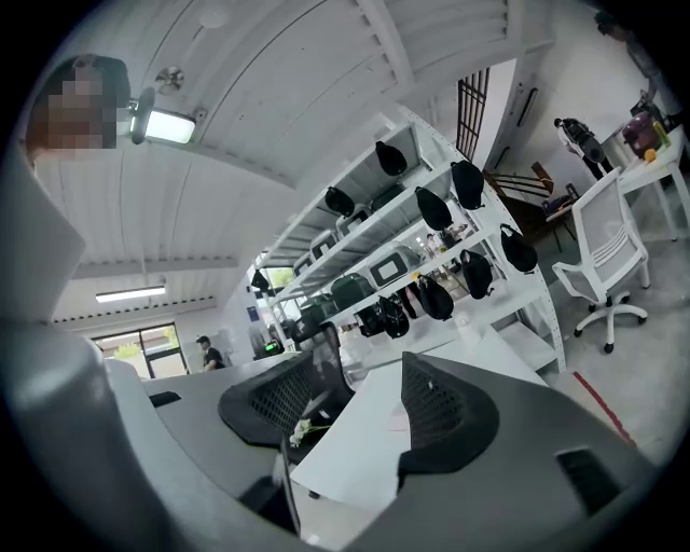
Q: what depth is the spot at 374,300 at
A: Approximately 100.5 cm
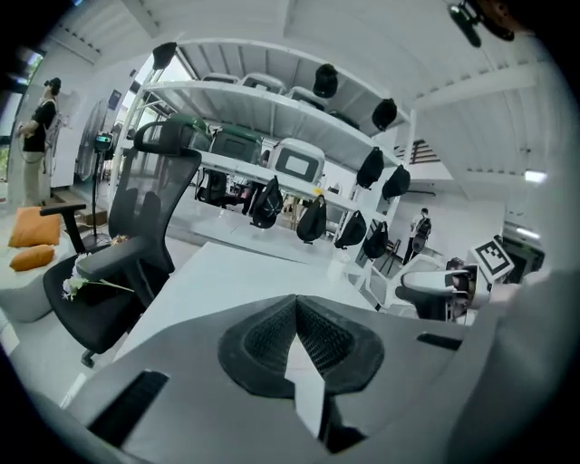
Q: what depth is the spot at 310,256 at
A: Approximately 83.5 cm
